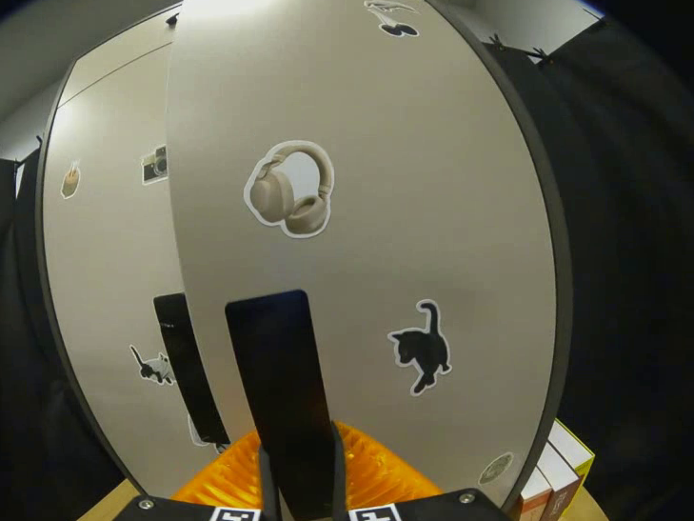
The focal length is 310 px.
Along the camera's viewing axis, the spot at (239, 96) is 5.3 inches out.
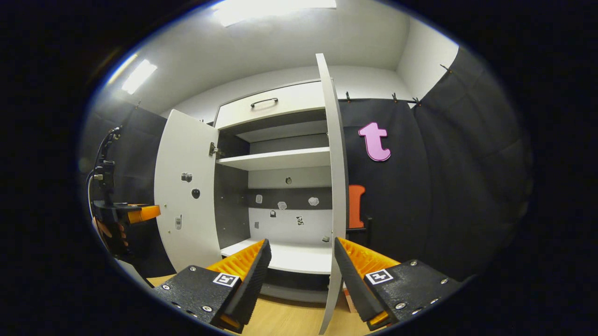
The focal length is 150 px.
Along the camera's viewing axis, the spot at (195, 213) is 16.8 inches out.
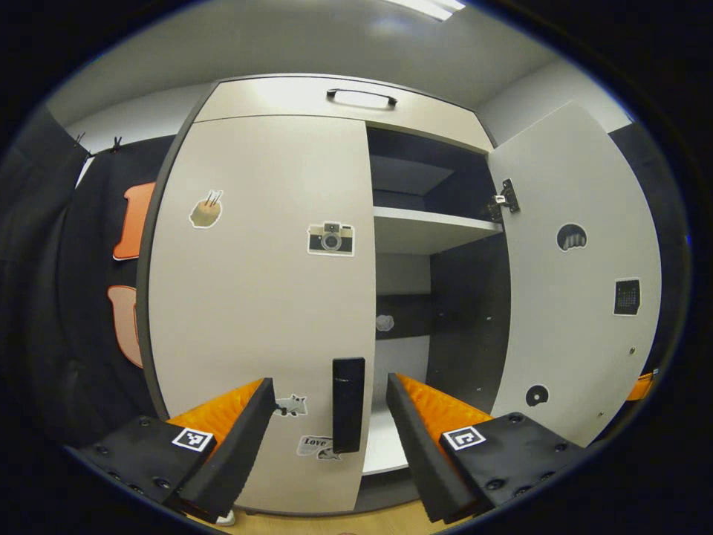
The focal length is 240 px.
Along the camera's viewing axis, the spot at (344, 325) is 9.4 inches out.
